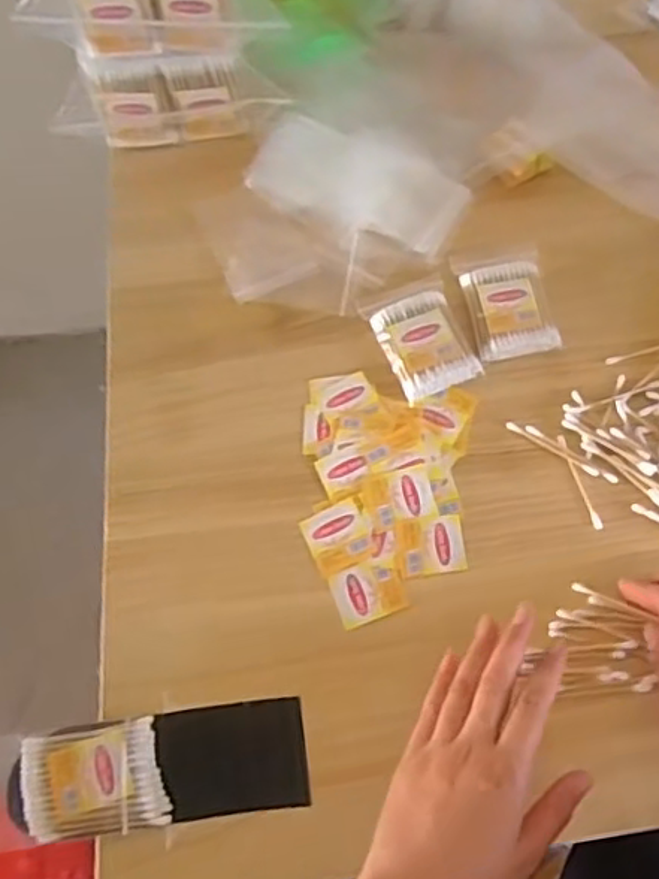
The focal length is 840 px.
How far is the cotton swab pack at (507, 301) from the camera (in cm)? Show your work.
Edge pixels: (493, 257), (523, 358)
True size ≈ 7.6 cm
Size in the image = √((523 − 493)² + (358 − 257)²) = 105 px
Depth = focal length × true size ÷ size in the image = 840 × 7.6 ÷ 105 = 60.8 cm
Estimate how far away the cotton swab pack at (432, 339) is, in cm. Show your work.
Edge pixels: (401, 297), (448, 390)
True size ≈ 7.5 cm
Size in the image = √((448 − 401)² + (390 − 297)²) = 104 px
Depth = focal length × true size ÷ size in the image = 840 × 7.5 ÷ 104 = 60.6 cm
